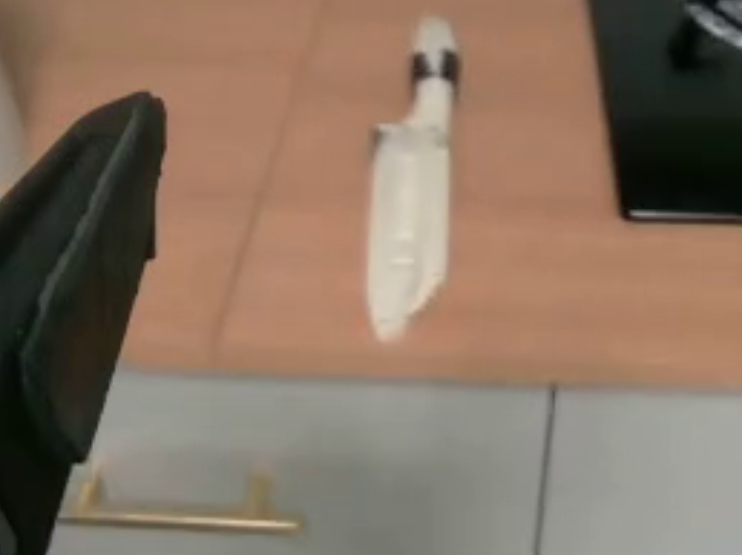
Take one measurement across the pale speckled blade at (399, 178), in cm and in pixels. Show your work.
True size ≈ 4.1 cm
Edges: (372, 177), (449, 181)
Size in pixels = √((449 − 372)² + (181 − 177)²) = 77 px
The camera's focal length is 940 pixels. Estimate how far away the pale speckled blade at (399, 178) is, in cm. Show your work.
Distance from the camera = focal length × true size ÷ size in pixels = 940 × 4.1 ÷ 77 = 50.1 cm
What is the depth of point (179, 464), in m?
0.489
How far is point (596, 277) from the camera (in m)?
0.459
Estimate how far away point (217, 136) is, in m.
0.551
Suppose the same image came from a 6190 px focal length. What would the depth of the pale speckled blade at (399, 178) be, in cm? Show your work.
Distance from the camera = focal length × true size ÷ size in pixels = 6190 × 4.1 ÷ 77 = 329.6 cm
